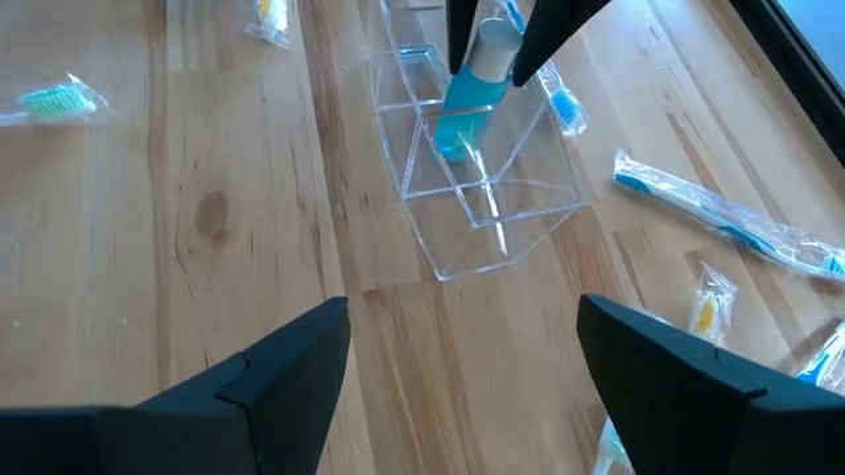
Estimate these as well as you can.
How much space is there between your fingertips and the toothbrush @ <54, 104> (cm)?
Approx. 26.9 cm.

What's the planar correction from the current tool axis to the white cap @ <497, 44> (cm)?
Right: 2.0 cm, up: 7.1 cm.

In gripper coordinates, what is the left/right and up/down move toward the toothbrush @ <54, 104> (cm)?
Left: 22.0 cm, up: 4.2 cm.

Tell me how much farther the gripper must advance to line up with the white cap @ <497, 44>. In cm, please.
Approx. 12.4 cm.

